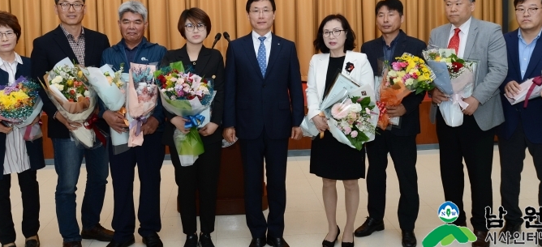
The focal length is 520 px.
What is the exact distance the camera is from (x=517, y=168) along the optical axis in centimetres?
308

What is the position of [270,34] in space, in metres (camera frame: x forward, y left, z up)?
(3.01, 0.00, 0.52)

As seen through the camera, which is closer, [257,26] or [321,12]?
[257,26]

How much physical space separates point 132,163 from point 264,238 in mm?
929

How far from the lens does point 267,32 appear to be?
9.87 ft

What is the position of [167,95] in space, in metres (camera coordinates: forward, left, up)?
(2.70, 0.54, 0.15)

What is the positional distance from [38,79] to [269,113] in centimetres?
131

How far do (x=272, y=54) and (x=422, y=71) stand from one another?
839mm

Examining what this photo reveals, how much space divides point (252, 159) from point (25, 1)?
5891mm

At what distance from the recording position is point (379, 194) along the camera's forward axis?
134 inches

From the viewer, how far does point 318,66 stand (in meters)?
3.00

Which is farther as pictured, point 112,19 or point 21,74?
point 112,19

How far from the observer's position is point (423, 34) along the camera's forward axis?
8004 mm

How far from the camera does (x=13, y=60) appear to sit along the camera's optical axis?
302cm

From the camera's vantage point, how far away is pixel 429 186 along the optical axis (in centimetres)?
451

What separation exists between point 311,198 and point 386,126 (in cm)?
149

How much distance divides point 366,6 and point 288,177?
383 centimetres

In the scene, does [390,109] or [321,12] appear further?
[321,12]

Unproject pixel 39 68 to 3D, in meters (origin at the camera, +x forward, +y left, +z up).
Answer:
(2.95, 1.32, 0.31)

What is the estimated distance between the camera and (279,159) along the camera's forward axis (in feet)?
9.98

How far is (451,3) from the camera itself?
9.91 ft
